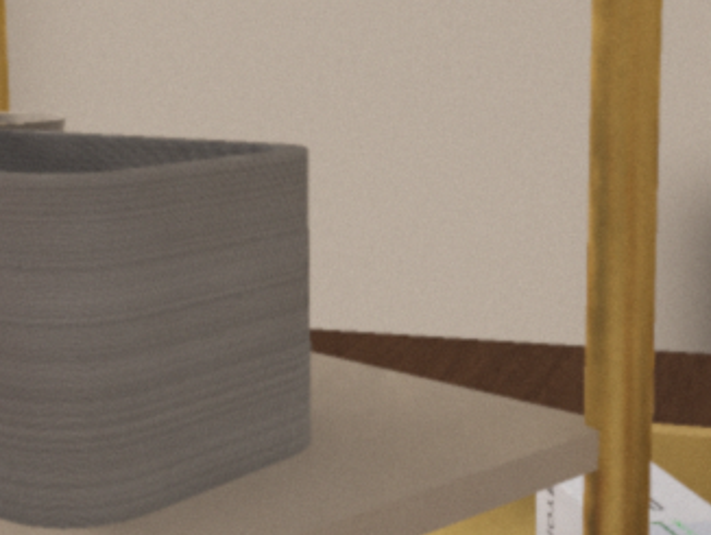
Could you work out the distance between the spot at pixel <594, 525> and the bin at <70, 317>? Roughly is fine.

About 18 cm.

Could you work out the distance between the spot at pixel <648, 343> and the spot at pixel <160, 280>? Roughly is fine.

About 15 cm.

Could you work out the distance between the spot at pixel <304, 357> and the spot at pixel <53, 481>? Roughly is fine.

About 8 cm.

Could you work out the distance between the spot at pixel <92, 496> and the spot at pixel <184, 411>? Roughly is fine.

About 3 cm.

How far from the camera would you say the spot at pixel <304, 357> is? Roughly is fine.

About 38 cm.

